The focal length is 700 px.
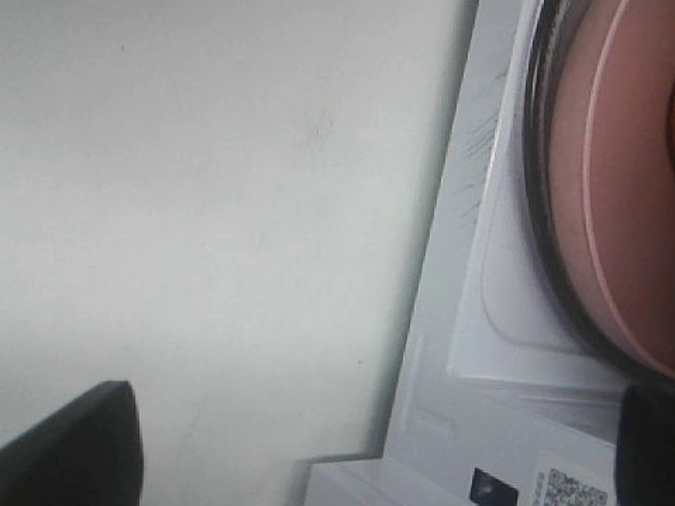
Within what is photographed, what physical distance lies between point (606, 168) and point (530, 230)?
0.05 m

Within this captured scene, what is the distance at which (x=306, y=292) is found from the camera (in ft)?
0.96

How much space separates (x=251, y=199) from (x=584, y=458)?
6.09 inches

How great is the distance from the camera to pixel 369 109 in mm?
300

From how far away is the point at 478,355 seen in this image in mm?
278

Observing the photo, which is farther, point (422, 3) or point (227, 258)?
point (422, 3)

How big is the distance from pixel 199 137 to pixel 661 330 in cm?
21.6

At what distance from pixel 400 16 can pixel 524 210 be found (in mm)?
100

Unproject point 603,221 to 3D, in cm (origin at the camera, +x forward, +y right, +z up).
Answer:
(30.0, 11.6, 1.3)

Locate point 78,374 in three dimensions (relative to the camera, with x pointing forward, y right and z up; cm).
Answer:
(25.0, -8.9, -4.2)

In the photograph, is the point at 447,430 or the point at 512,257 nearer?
the point at 447,430

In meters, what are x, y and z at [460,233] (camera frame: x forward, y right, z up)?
(0.280, 0.049, 0.008)

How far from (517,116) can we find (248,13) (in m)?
0.11

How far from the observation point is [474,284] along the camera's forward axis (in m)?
0.28

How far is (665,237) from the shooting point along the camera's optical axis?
0.32 metres

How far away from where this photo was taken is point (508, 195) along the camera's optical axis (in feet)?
0.93

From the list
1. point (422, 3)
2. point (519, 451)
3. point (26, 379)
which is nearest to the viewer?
point (519, 451)

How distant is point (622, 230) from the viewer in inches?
12.07

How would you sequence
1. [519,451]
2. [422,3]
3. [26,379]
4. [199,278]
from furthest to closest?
1. [422,3]
2. [199,278]
3. [26,379]
4. [519,451]

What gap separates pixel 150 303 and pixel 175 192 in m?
0.04

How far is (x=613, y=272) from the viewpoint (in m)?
0.30

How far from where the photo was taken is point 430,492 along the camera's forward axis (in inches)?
9.32
